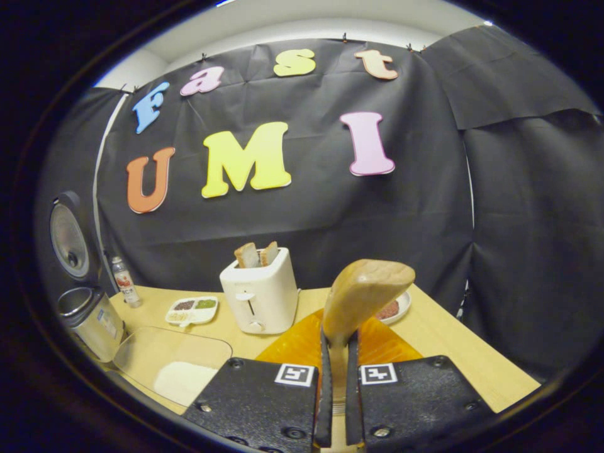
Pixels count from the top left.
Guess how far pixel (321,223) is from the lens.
roughly 67.9 cm
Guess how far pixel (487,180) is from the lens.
roughly 52.1 cm
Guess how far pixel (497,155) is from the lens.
roughly 44.5 cm
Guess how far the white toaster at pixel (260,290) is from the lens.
roughly 36.0 cm
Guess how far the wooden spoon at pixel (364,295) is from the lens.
roughly 7.7 cm
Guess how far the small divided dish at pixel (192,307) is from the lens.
roughly 48.4 cm
